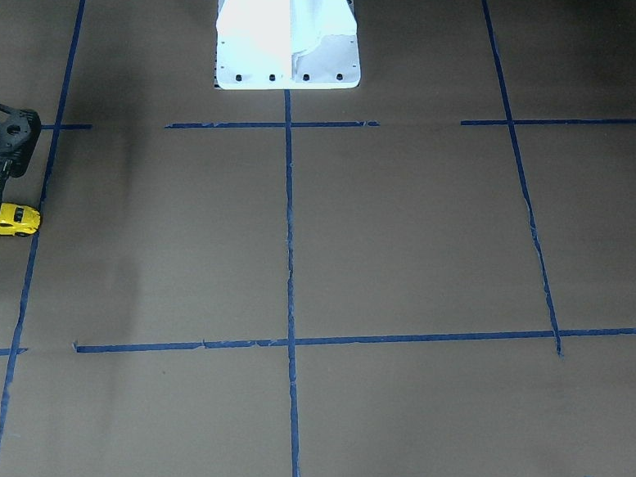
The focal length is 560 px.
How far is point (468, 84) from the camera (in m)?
1.056
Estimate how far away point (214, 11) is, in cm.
108.4
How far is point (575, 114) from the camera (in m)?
1.028
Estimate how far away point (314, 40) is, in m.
1.041
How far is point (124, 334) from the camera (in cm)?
82.2
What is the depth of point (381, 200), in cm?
93.6
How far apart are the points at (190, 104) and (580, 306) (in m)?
0.741
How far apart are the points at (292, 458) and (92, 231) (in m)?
0.470
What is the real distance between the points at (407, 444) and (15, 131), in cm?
63.3
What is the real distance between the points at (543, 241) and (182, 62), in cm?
71.8
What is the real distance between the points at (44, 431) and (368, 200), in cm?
58.8
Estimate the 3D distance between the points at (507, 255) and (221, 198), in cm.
47.2
